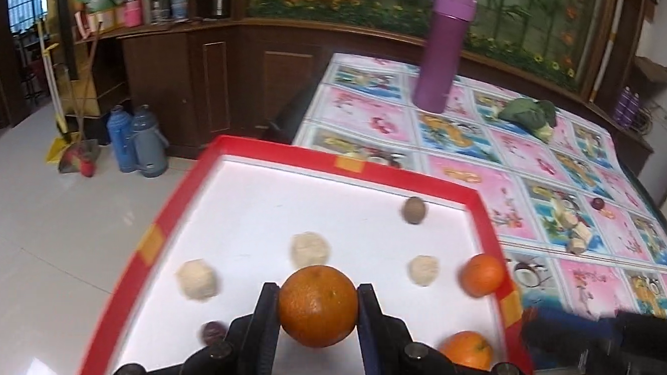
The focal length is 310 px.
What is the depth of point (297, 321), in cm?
10.5
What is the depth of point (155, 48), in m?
1.170
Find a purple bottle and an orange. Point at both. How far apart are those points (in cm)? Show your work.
Purple bottle: pixel (444, 49), depth ≈ 41.3 cm
Orange: pixel (317, 307), depth ≈ 10.6 cm
Gap in the image plane ≈ 35.5 cm
Depth gap = 41.3 − 10.6 = 30.7 cm
Total distance = √(gap in the image plane² + depth gap²) = √(35.5² + 30.7²) = 46.9 cm
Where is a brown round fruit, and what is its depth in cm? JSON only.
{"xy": [414, 209], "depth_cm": 26.0}
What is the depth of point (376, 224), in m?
0.260
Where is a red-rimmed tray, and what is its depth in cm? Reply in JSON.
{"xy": [427, 179], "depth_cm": 28.4}
